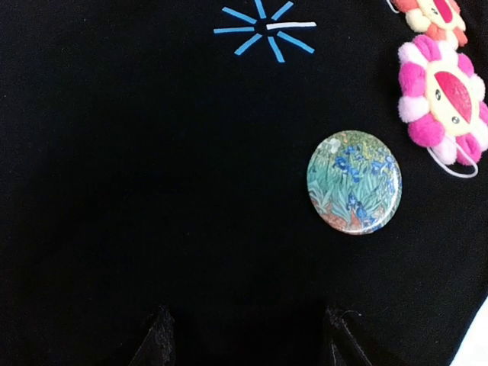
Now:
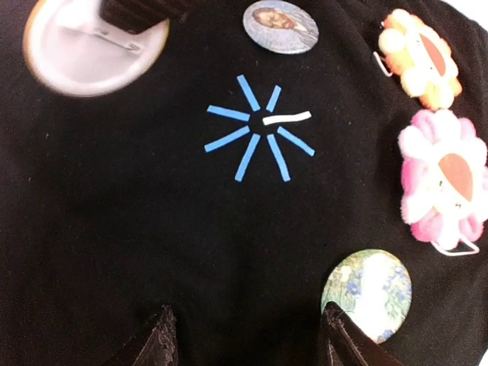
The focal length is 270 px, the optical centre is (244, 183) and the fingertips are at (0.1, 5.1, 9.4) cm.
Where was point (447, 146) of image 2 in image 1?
[444, 65]
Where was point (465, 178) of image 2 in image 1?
[462, 98]
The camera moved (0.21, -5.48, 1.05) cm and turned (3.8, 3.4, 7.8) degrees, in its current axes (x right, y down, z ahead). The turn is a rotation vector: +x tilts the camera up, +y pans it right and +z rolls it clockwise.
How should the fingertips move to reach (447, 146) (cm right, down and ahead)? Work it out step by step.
Match in image 1: (444, 65)
Lens distortion: too large to triangulate
Depth ≈ 10.3 cm
Right of the camera ≈ 9.8 cm
Down from the camera ≈ -1.8 cm
From the fingertips = (right, down, depth) - fingertips = (9.8, -1.8, 10.3) - (0.1, 5.1, 9.4) = (9.7, -6.9, 0.9) cm
Is that point where the fingertips would close? no
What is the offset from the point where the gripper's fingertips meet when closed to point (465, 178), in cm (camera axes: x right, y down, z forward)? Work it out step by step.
Match in image 1: (462, 98)
Lens distortion: too large to triangulate
Depth ≈ 9.9 cm
Right of the camera ≈ 10.6 cm
Down from the camera ≈ -0.2 cm
From the fingertips = (right, down, depth) - fingertips = (10.6, -0.2, 9.9) - (0.1, 5.1, 9.4) = (10.5, -5.3, 0.5) cm
Is that point where the fingertips would close? no
